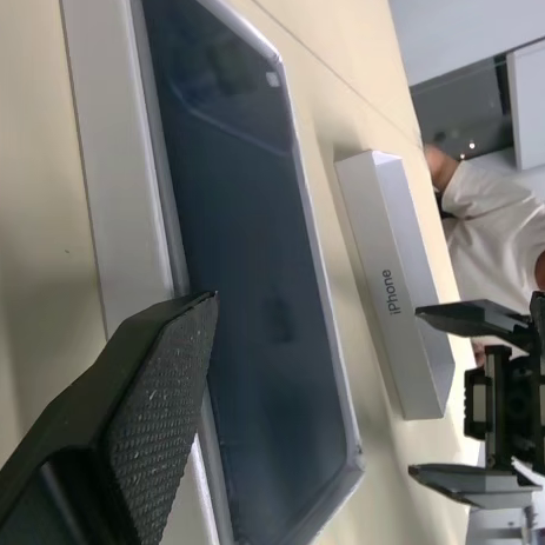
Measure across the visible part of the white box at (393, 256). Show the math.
True span ≈ 20.0 cm
Opposite edges: (365, 152), (437, 416)
Span in the image = sqrt((437 - 365)^2 + (416 - 152)^2) = 274 px
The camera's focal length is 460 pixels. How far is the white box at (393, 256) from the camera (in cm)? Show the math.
Depth = focal length * true span / span in the image = 460 * 20.0 / 274 = 33.6 cm
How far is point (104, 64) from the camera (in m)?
0.114
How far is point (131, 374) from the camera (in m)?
0.062
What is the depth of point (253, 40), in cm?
18.4
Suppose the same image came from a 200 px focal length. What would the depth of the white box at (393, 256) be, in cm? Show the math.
Depth = focal length * true span / span in the image = 200 * 20.0 / 274 = 14.6 cm
